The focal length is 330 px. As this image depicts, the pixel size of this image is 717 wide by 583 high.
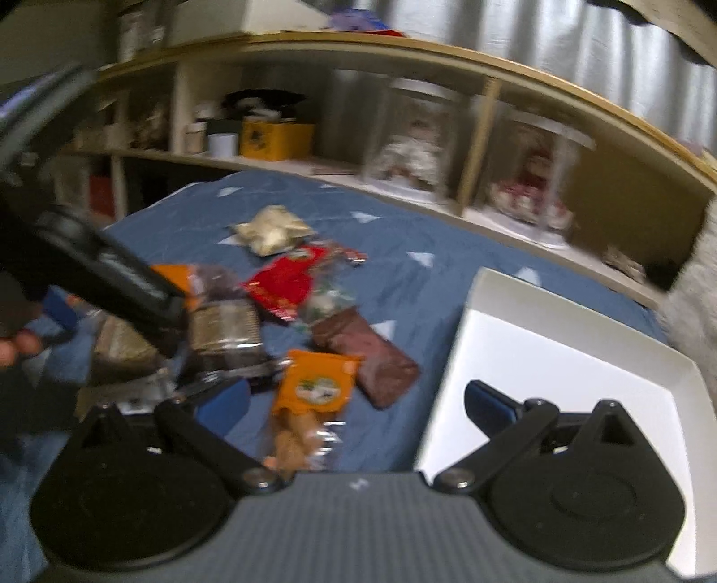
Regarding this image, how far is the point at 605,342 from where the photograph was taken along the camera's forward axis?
0.30 m

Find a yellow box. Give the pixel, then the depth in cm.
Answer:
(274, 139), 65.7 cm

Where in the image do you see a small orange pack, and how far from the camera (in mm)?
(314,395), 208 mm

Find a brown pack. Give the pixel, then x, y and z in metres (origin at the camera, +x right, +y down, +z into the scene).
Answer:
(368, 354), at (0.006, 0.041, 0.262)

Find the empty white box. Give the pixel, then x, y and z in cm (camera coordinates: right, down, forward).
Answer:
(560, 372), at (20.2, 7.0, 28.6)

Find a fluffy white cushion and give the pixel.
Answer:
(695, 310)

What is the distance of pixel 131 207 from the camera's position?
2.884 feet

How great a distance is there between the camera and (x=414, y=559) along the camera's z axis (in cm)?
3.7

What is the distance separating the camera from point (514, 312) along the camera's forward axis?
33.1 cm

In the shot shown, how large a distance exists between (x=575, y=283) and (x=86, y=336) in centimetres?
60.9

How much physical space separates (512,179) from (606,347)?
381mm

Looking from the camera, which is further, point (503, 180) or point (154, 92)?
point (154, 92)

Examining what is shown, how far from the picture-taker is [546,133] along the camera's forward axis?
44.6cm

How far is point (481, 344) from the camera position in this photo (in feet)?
1.01

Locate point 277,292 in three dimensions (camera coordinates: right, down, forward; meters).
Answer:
(-0.073, -0.009, 0.288)

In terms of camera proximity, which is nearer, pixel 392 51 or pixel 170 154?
pixel 392 51

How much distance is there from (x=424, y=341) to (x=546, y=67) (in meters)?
0.76

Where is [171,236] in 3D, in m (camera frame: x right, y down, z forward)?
(-0.228, -0.080, 0.350)

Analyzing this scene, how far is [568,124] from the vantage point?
414 millimetres

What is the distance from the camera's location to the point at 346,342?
26.5 cm

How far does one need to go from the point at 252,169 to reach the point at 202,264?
0.42 m

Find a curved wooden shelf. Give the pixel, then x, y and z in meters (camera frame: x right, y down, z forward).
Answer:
[403, 54], at (0.071, -0.405, 0.428)

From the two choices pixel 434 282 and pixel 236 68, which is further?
pixel 236 68
